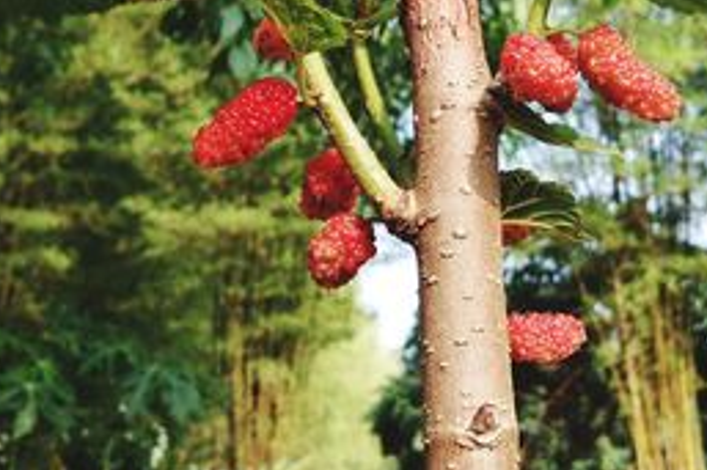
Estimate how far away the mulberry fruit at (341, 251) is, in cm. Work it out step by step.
Opposite edges: (342, 213), (342, 286)
True size ≈ 2.0 cm
Apparent size = 286 - 213 = 73 px
Focal length ≈ 1180 px
Depth = focal length * true size / apparent size = 1180 * 2.0 / 73 = 32.3 cm
